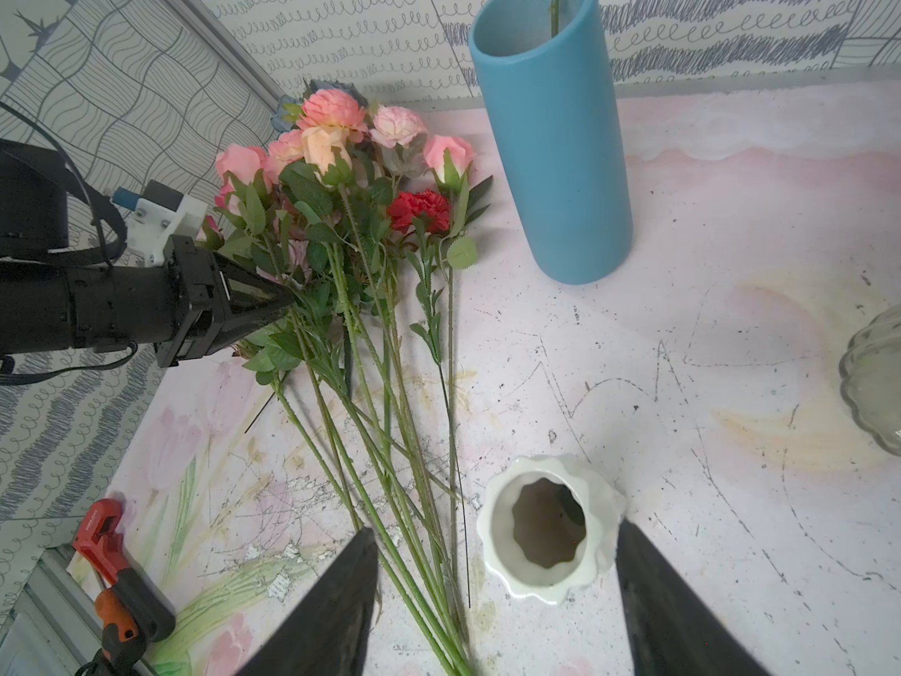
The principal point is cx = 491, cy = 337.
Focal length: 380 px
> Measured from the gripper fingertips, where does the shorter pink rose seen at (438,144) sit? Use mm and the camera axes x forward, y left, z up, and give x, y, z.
(340, 62, 250)
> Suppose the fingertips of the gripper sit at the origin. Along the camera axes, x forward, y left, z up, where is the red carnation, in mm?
(311, 70, 178)
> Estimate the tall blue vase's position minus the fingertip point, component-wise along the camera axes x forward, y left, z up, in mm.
(106, -27, 175)
